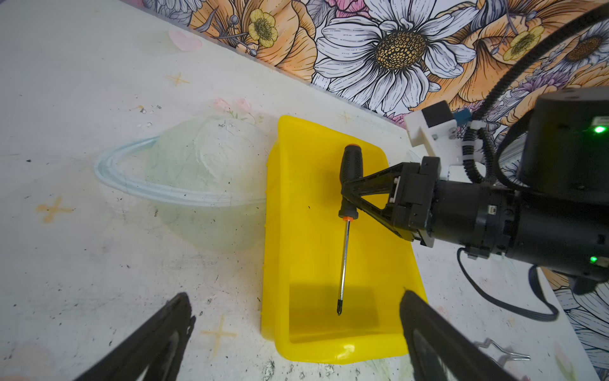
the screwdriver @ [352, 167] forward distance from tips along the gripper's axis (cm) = 18.1
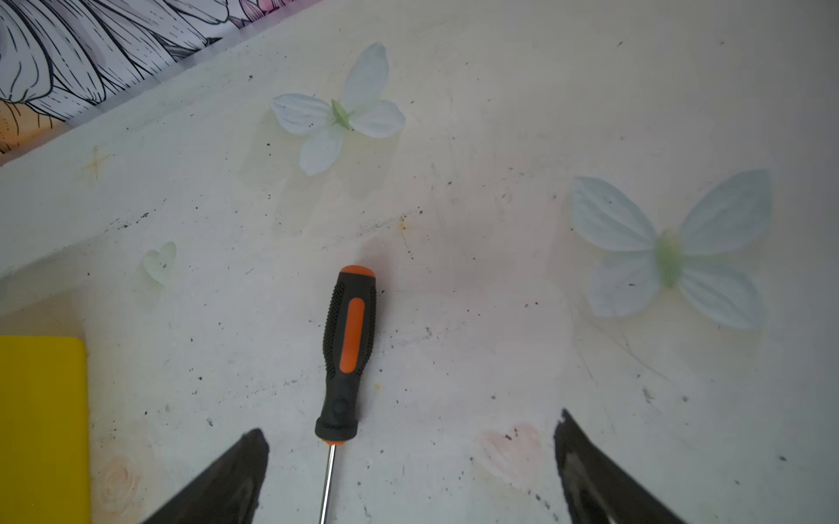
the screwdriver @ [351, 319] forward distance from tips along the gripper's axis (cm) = 8.1
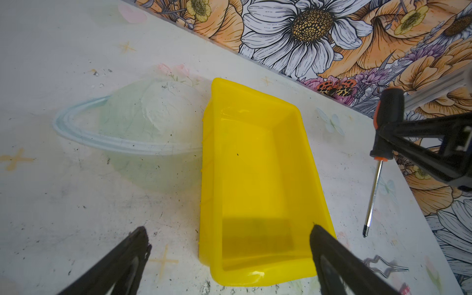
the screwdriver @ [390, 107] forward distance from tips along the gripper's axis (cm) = 15.6
